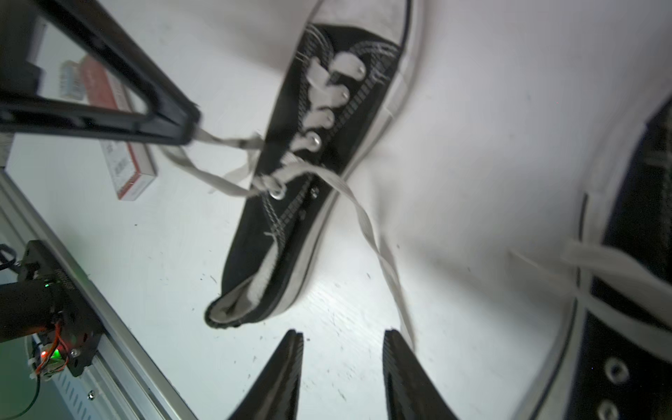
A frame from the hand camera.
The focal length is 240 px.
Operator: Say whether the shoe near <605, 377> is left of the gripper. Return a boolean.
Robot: false
